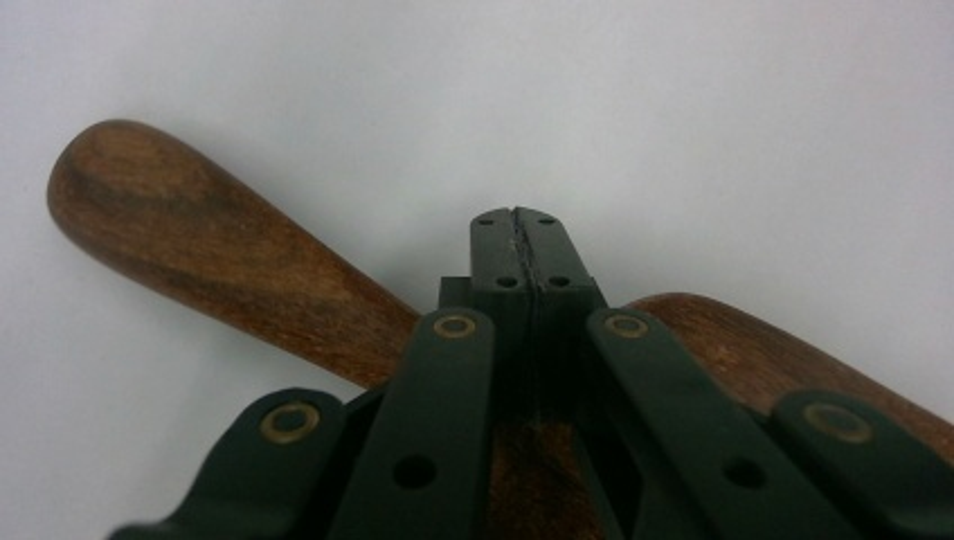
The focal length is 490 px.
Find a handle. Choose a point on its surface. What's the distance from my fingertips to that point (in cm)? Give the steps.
Where the fingertips would meet: pixel (521, 298), depth ~ 11.2 cm
Handle: pixel (149, 208), depth ~ 9.3 cm
Ahead = object depth - fingertip depth = 9.3 - 11.2 = -1.9 cm
Right of the fingertips ~ -7.3 cm
Down from the fingertips ~ -1.8 cm
Straight-line distance = sqrt(ahead**2 + right**2 + down**2) = sqrt((-1.9)**2 + (-7.3)**2 + (-1.8)**2) = 7.8 cm
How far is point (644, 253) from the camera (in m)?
0.124
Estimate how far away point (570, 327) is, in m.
0.082
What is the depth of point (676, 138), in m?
0.126
